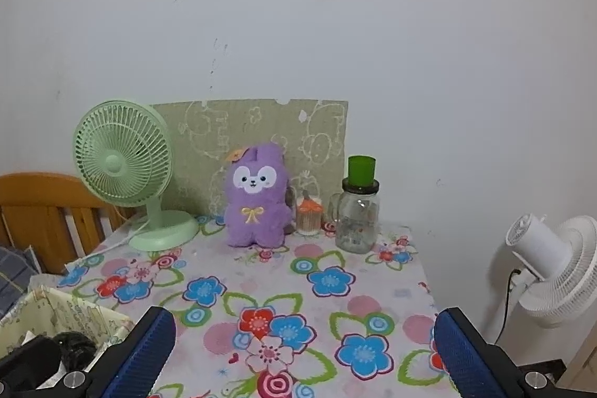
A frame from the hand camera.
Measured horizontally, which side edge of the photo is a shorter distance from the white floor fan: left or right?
right
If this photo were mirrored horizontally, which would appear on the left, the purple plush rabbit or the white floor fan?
the white floor fan
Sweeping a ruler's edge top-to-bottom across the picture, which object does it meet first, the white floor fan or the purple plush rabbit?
the purple plush rabbit
